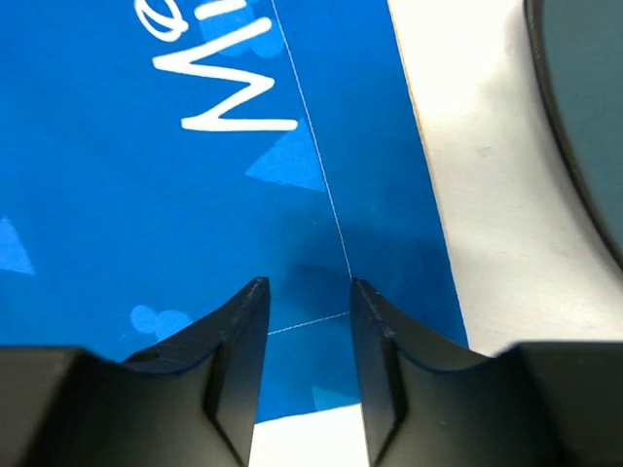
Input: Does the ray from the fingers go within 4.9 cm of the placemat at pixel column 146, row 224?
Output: No
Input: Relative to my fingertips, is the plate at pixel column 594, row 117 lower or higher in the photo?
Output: In the photo, the plate at pixel column 594, row 117 appears higher than the fingertips.
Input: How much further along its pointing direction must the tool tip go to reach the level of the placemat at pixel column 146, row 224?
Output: That'd be 4.0 cm.
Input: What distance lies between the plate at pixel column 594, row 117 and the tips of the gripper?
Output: 11.8 cm in a straight line.
